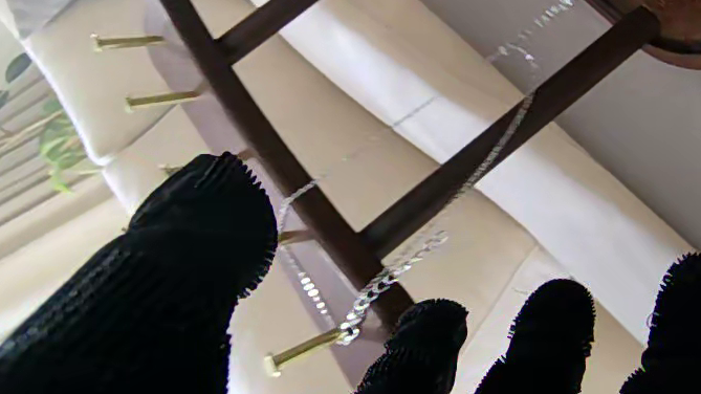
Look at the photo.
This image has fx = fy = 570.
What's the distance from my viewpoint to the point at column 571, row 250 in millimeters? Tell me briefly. Close to 358 millimeters.
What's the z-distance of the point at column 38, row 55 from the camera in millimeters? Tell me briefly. Estimated at 626 millimeters.
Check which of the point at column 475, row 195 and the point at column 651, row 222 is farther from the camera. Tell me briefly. The point at column 475, row 195.
